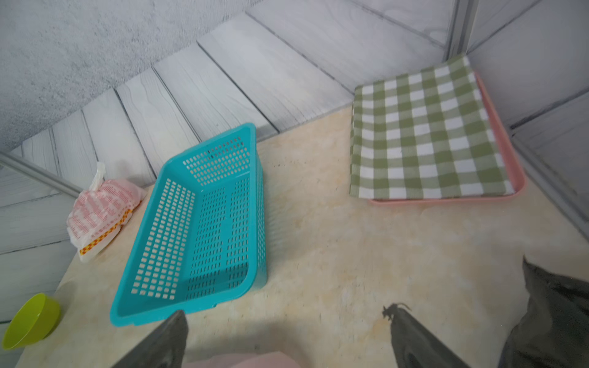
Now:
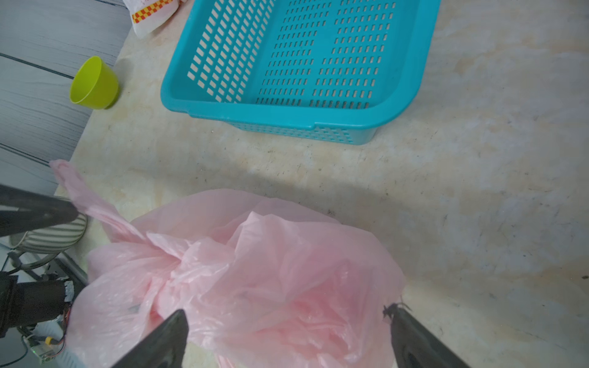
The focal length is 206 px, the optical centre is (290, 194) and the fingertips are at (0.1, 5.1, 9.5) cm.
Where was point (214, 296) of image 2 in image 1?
out of view
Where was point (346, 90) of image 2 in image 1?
[245, 255]
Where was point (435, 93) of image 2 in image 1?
[291, 241]
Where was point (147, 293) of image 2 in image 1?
out of view
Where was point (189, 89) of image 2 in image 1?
[133, 302]
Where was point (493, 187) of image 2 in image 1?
[334, 285]
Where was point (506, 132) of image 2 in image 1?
[328, 252]
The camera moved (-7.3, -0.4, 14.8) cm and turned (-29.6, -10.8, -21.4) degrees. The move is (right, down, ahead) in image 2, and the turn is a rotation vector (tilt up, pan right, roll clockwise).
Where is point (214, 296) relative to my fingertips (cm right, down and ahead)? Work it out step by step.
Match in image 1: out of view, so can't triangulate
Estimated depth ≈ 11.8 cm
Right of the camera ≈ -4.4 cm
Down from the camera ≈ 5.4 cm
Offset = (right, down, depth) - fingertips = (-4.4, 5.4, 11.8) - (0.1, 5.1, 9.5) = (-4.5, 0.3, 2.3) cm
Between the fingers? no
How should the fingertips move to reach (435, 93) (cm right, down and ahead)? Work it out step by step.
Match in image 1: (291, 241)
Lens distortion: small
Without the rotation = (291, 241) rotated by (29.6, 10.8, 21.4) degrees = (333, 139)
Parallax in x = 333 - 435 = -102 px
Pixels from centre = 333 - 290 = 43 px
Depth = (focal length * move right - pixels from centre * move ahead) / parallax = (206 * (-7.3) - 43 * 14.8) / (-102) = (-1503.8 - 636.4) / (-102) = -2140.2 / (-102) = 21.0 cm
Right of the camera ≈ 14.8 cm
Down from the camera ≈ -9.6 cm
Offset = (right, down, depth) - fingertips = (14.8, -9.6, 21.0) - (0.1, 5.1, 9.5) = (14.7, -14.7, 11.5) cm
Between the fingers? no
